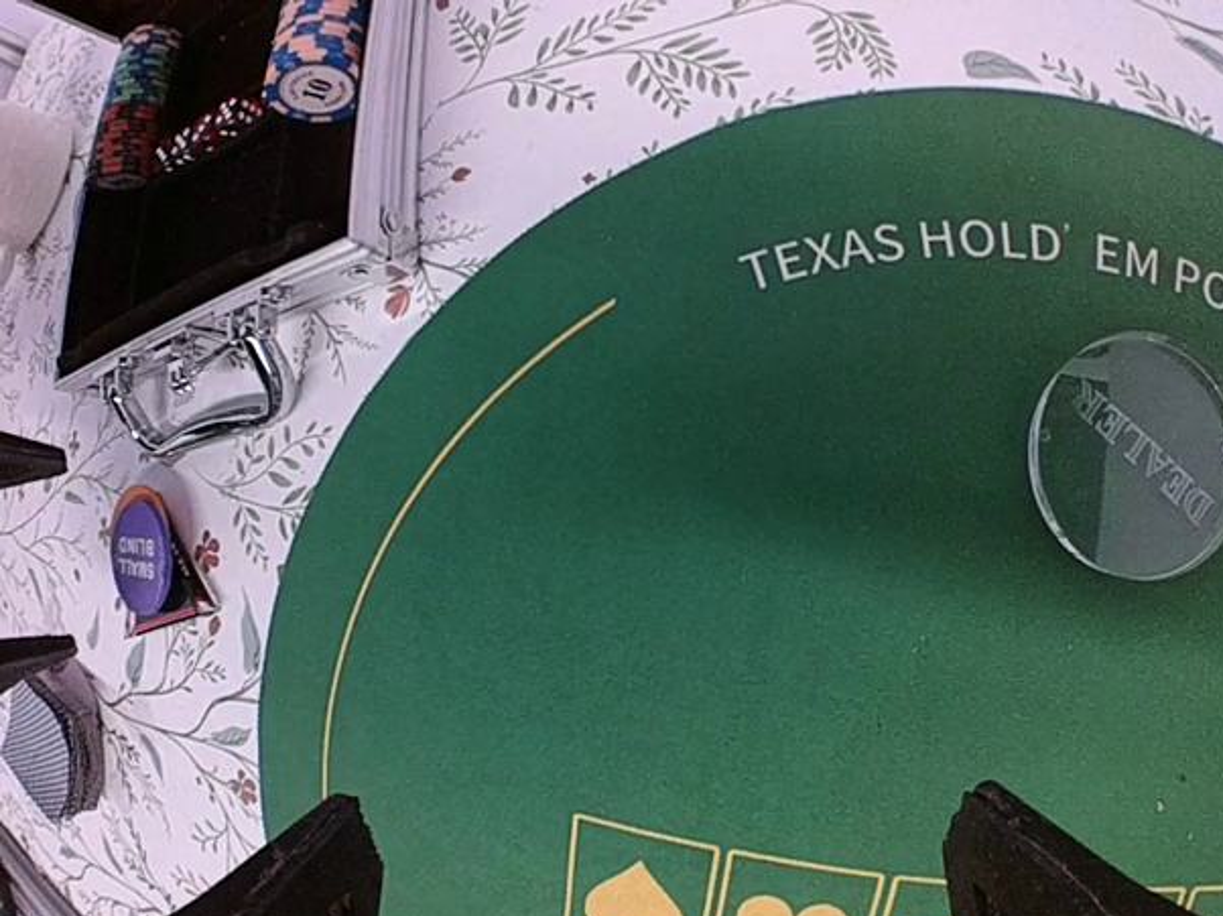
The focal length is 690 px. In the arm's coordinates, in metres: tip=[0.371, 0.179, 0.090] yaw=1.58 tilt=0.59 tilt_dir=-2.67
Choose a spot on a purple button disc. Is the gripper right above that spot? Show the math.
Purple button disc: at (143, 539)
Spot straight below the gripper: (752, 711)
Gap right in the picture ≈ -0.234 m
Gap up in the picture ≈ 0.046 m
Picture right, in the arm's axes = (cos(yaw), sin(yaw)) = (cos(1.58), sin(1.58)) = (-0.009, 1.000)
Picture up, in the arm's axes = (-sin(yaw), cos(yaw)) = (-1.000, -0.009)
Move = gap right × picture right + gap up × picture up = -0.234 × (-0.009, 1.000) + 0.046 × (-1.000, -0.009) = (-0.044, -0.234) m
Goal = tip + move = (0.371, 0.179) + (-0.044, -0.234) = (0.327, -0.055) m
Distance to move = √((-0.044)² + (-0.234)²) = 0.238 m
Lined up (within 0.02 m)? 0.238 ≥ 0.02, so no
